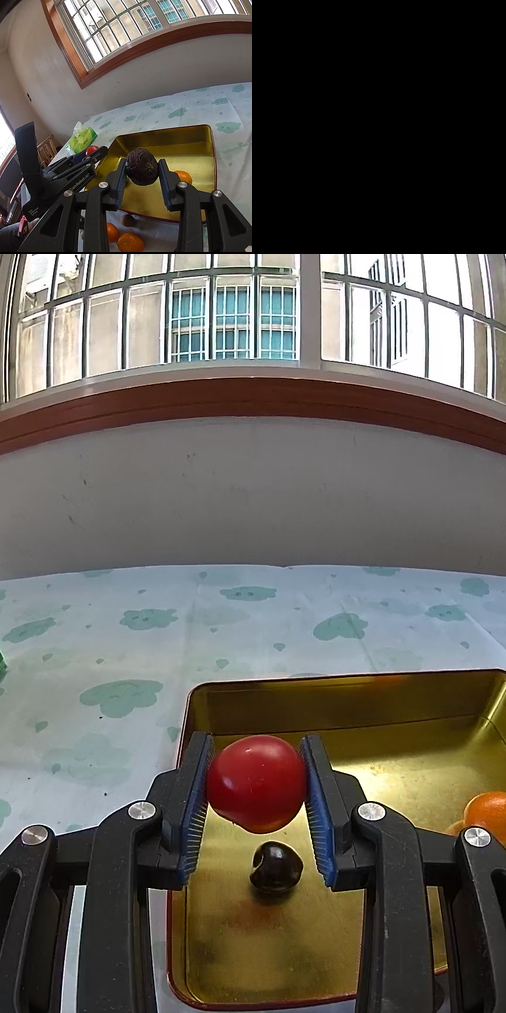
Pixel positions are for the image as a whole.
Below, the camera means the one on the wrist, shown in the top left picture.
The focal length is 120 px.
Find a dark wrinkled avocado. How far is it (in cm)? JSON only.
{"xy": [142, 169], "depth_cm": 10.1}
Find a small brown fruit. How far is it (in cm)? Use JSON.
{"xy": [127, 220], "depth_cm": 15.5}
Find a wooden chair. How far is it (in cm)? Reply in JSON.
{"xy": [46, 148], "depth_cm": 105.5}
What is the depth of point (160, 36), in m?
0.431
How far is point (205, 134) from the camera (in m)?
0.220
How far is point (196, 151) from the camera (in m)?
0.231
